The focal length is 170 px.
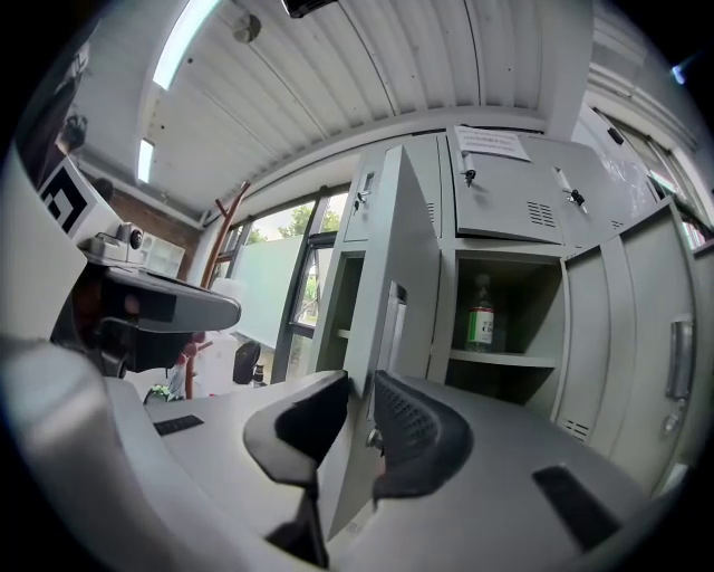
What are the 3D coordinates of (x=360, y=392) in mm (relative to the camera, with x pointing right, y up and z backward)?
(0, -71, -104)

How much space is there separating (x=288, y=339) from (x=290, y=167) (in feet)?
6.313

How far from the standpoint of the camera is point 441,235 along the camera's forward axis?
356 millimetres

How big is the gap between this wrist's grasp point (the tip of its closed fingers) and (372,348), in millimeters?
20

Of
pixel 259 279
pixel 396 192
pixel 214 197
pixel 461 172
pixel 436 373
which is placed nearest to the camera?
pixel 396 192

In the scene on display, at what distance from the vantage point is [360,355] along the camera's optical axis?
0.110m

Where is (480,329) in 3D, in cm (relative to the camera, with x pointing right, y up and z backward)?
(29.1, -9.9, -35.5)

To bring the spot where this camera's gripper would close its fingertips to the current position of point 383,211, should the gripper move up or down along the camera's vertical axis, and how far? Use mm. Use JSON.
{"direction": "up", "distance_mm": 115}

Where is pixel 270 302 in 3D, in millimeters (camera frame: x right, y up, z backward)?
(-1037, -162, -1814)

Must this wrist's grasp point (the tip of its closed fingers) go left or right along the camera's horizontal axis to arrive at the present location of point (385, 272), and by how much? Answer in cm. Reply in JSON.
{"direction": "right", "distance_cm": 2.5}

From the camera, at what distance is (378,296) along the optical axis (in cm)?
11.6

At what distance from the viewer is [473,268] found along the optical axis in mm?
377

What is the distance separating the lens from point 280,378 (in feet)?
4.714

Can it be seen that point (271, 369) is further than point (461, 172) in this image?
Yes

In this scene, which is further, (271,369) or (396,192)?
(271,369)

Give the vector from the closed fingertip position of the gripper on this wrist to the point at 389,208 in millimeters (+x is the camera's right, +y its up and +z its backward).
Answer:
(31, 118, -23)

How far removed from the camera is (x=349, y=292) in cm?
51.2

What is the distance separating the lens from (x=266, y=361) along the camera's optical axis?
164.3cm

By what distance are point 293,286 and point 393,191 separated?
62.33 inches

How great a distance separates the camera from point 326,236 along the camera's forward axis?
154.3cm

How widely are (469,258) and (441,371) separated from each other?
9.72 inches

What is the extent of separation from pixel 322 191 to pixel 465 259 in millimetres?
1879

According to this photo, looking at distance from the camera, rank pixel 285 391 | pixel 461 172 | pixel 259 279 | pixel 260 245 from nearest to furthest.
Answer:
pixel 285 391
pixel 461 172
pixel 259 279
pixel 260 245

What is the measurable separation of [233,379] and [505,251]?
6.646 feet

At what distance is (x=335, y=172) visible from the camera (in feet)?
5.177

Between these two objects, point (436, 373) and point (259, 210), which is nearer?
point (436, 373)

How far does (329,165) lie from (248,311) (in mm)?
2005
